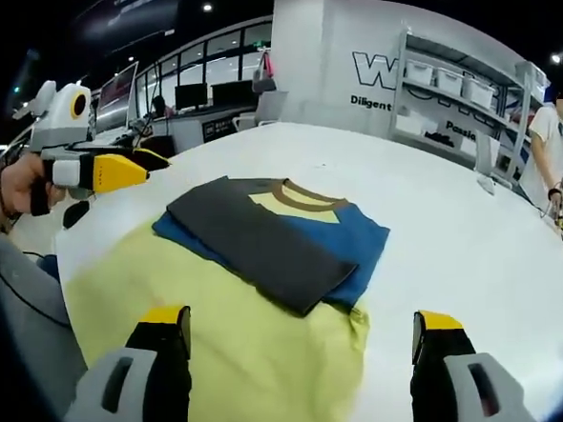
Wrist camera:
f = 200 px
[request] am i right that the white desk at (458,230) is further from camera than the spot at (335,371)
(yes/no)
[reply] Yes.
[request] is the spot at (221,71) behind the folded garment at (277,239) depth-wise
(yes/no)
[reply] Yes.
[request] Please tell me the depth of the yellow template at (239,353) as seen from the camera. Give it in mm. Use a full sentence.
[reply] The camera sees the yellow template at (239,353) at a depth of 135 millimeters.
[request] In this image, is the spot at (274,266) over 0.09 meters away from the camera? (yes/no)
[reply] Yes.
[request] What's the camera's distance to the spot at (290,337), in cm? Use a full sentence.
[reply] The distance between the lens and the spot at (290,337) is 14.7 centimeters.
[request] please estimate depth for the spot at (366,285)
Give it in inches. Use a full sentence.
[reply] The distance between the lens and the spot at (366,285) is 7.3 inches.
